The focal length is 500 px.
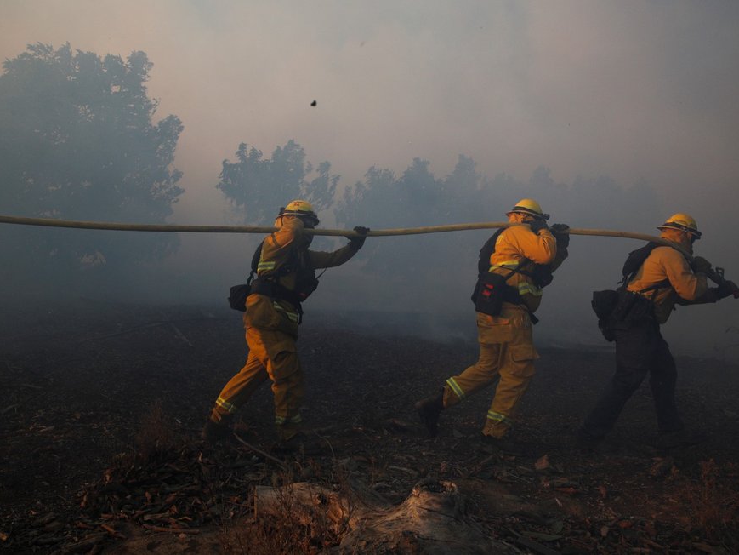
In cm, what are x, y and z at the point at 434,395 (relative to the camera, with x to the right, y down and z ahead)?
(65, 117, 497)

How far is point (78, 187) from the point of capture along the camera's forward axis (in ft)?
56.5

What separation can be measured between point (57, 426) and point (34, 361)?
117 inches

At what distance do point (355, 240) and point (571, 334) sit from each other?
12.7 meters

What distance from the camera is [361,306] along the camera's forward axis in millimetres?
21628

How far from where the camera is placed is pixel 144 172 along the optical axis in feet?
61.3

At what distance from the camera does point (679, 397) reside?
650 cm

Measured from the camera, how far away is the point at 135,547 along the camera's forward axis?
2617mm

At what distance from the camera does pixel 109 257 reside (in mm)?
19015

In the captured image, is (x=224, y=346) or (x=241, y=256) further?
(x=241, y=256)

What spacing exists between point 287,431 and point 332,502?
1830mm

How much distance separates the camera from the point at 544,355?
28.9 ft

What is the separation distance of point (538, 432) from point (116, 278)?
60.5 ft

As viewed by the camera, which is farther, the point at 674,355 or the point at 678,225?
the point at 674,355

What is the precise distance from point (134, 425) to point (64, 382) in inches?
65.3

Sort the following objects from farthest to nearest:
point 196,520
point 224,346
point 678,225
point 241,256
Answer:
point 241,256, point 224,346, point 678,225, point 196,520

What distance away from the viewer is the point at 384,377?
6955 millimetres

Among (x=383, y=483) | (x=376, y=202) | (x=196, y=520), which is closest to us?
(x=196, y=520)

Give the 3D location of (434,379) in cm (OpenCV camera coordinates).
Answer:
(89, 139, 688)

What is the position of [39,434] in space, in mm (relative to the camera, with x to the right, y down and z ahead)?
(-2787, 1326, 4268)

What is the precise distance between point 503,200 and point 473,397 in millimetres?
25876

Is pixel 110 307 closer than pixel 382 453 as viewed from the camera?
No

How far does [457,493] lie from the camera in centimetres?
269
